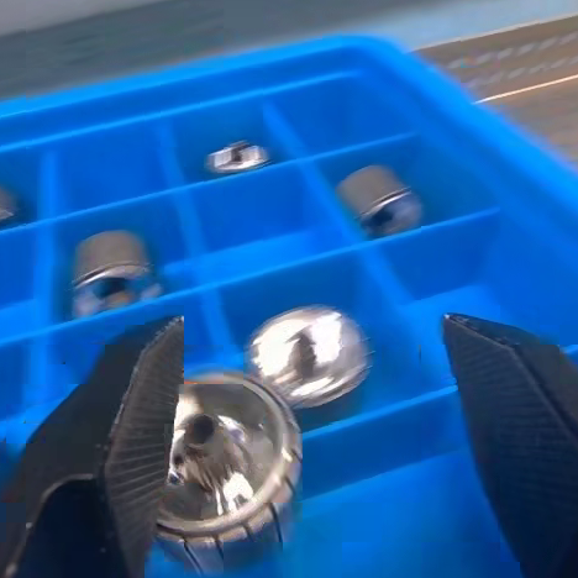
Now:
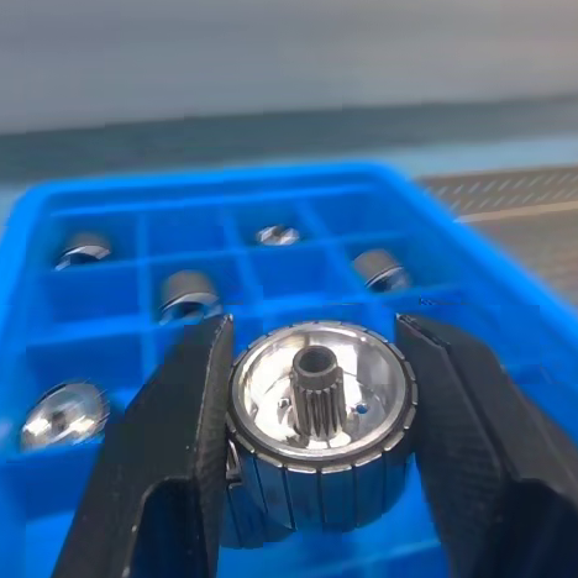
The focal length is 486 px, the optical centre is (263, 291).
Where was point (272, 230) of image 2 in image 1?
[230, 150]
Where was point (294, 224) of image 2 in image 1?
[260, 139]
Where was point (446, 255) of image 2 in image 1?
[471, 167]
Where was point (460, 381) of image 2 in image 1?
on the gripper
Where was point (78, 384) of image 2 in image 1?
out of view
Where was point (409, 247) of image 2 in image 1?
[416, 157]
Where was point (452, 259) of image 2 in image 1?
[480, 174]
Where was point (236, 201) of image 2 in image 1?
[176, 117]
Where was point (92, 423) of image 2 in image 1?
out of view
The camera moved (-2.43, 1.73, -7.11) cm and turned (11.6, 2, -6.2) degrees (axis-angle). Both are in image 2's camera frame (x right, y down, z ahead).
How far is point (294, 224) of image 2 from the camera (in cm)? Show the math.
Match in image 1: (260, 139)
Lens distortion: small
Corrected for the turn = (260, 139) rotated by (-11.6, -2, 6.2) degrees = (254, 241)
Disparity in x = 254 - 294 = -40 px
Pixels from centre = 254 - 263 = -9 px
Depth = (focal length * move right - pixels from centre * move ahead) / disparity = (486 * (-2.43) - (-9) * (-7.11)) / (-40) = (-1180.98 - 63.99) / (-40) = -1244.97 / (-40) = 31.1 cm
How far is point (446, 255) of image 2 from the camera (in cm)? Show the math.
Match in image 1: (471, 167)
Lens distortion: small
Corrected for the turn = (471, 167) rotated by (-11.6, -2, 6.2) degrees = (453, 290)
Disparity in y = 290 - 255 = 35 px
Pixels from centre = 290 - 291 = -1 px
Depth = (focal length * move down - pixels from centre * move ahead) / disparity = (486 * 1.73 - (-1) * (-7.11)) / 35 = (840.78 - 7.11) / 35 = 833.67 / 35 = 23.8 cm
